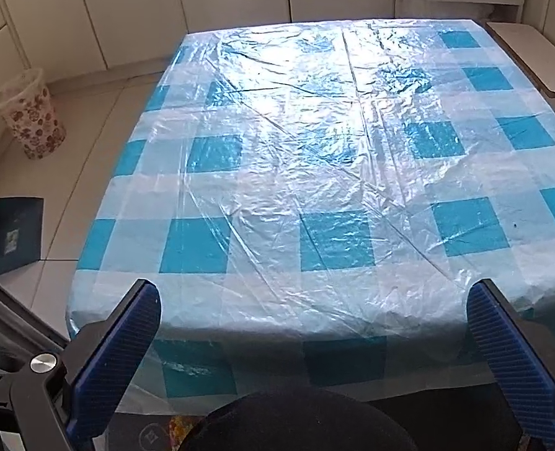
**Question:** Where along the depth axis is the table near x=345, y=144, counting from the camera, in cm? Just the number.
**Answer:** 36.5

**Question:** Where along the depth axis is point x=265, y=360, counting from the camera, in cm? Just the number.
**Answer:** 26.3

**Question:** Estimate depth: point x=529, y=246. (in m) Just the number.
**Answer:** 0.258

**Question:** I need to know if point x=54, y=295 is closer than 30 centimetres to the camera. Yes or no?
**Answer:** no

